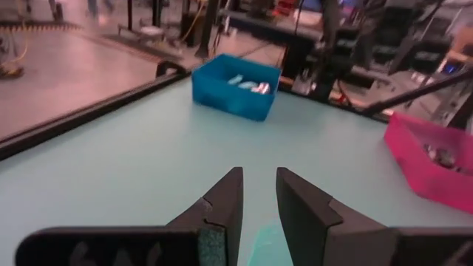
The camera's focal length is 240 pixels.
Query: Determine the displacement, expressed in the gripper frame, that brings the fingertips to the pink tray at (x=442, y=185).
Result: I'd say 32.3 centimeters to the right, 15.4 centimeters down and 24.3 centimeters forward.
